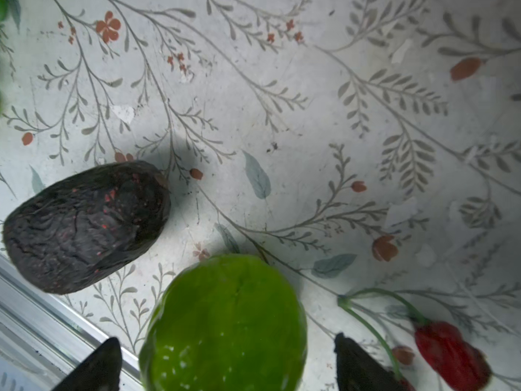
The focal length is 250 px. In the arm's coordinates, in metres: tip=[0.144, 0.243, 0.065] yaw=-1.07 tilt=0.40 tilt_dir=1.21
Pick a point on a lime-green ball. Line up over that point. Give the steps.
Lime-green ball: pixel (226, 347)
Where the gripper would land: (227, 352)
Error right in the picture: about 0.001 m
Error up in the picture: about 0.006 m
Picture right, in the arm's axes = (cos(yaw), sin(yaw)) = (cos(-1.07), sin(-1.07)) = (0.480, -0.877)
Picture up, in the arm's axes = (-sin(yaw), cos(yaw)) = (0.877, 0.480)
Move = error right * picture right + error up * picture up = 0.001 * (0.480, -0.877) + 0.006 * (0.877, 0.480) = (0.006, 0.002) m
Target = tip + move = (0.144, 0.243) + (0.006, 0.002) = (0.150, 0.245) m
Length of the move = sqrt(0.006^2 + 0.002^2) = 0.006 m
Lined up before the move (within 0.02 m)? 0.006 < 0.02, so yes
